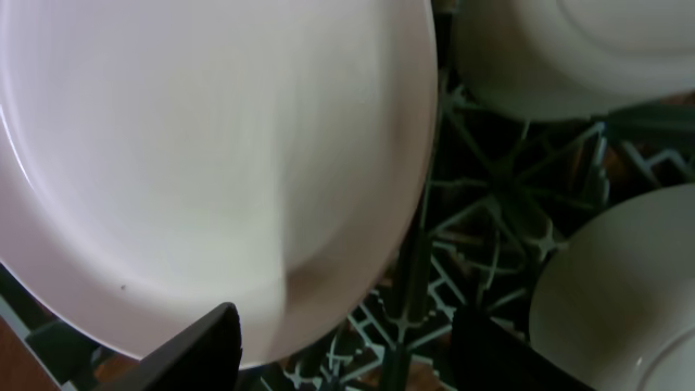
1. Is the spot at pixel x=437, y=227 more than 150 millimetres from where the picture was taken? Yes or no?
yes
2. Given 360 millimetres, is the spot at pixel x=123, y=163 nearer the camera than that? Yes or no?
yes
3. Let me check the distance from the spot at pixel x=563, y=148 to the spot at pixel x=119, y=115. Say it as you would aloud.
two hundred two millimetres
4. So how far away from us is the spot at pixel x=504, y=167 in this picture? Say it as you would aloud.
one hundred seventy-two millimetres
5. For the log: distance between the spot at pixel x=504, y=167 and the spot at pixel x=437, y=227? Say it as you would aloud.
forty-six millimetres
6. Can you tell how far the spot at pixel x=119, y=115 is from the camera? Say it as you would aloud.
one hundred fifty-five millimetres
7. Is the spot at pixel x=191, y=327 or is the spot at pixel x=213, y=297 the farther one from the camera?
the spot at pixel x=213, y=297
